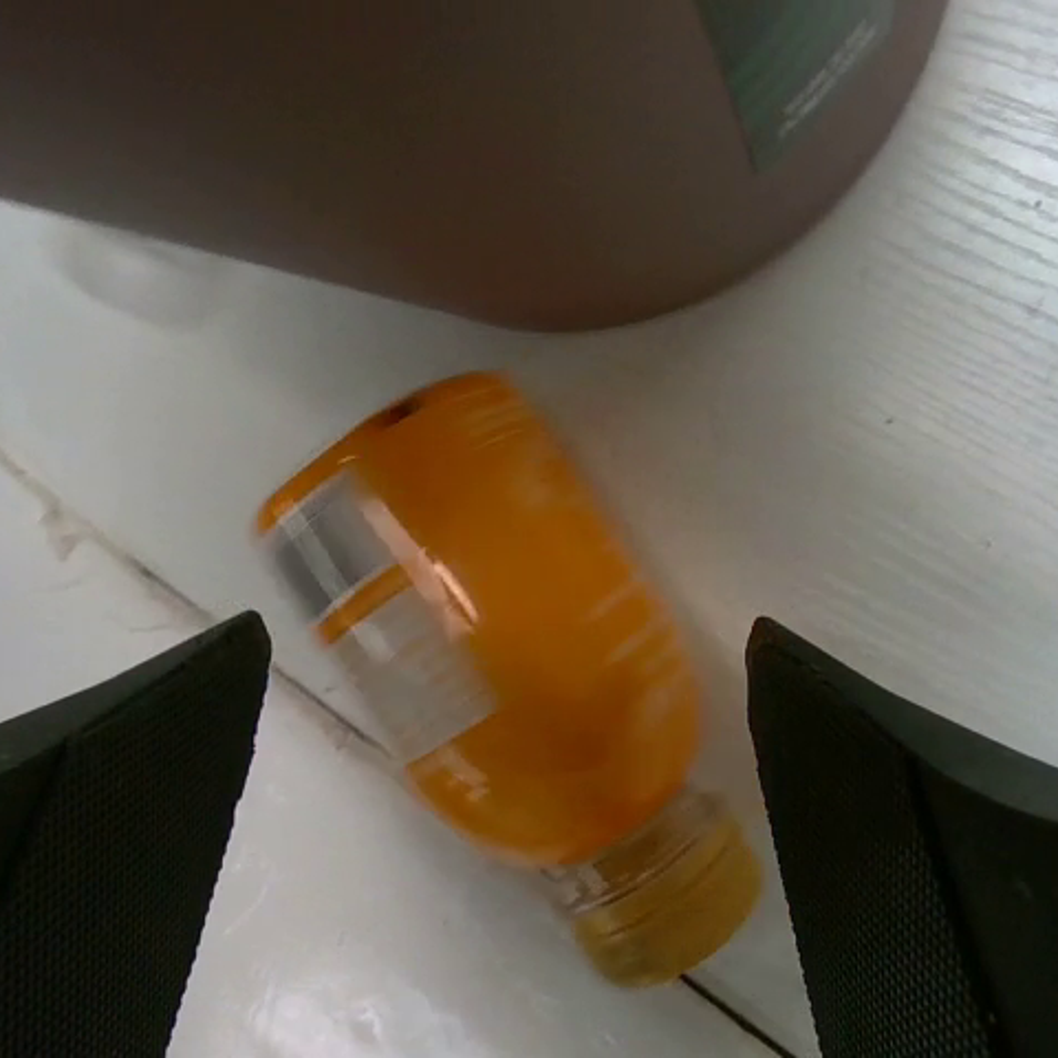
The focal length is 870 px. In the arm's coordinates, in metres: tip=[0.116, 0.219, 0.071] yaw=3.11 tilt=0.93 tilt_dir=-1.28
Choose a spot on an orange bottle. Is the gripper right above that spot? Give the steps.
Orange bottle: at (444, 549)
Spot straight below the gripper: (504, 638)
Gap right in the image ≈ -0.007 m
Gap up in the image ≈ 0.015 m
Image right, in the arm's axes = (cos(yaw), sin(yaw)) = (cos(3.11), sin(3.11)) = (-1.000, 0.032)
Image up, in the arm's axes = (-sin(yaw), cos(yaw)) = (-0.032, -1.000)
Move = gap right × image right + gap up × image up = -0.007 × (-1.000, 0.032) + 0.015 × (-0.032, -1.000) = (0.007, -0.015) m
New position = tip + move = (0.116, 0.219) + (0.007, -0.015) = (0.123, 0.204) m
Length of the move = √(0.007² + (-0.015)²) = 0.017 m
Lined up (within 0.02 m)? 0.017 < 0.02, so yes
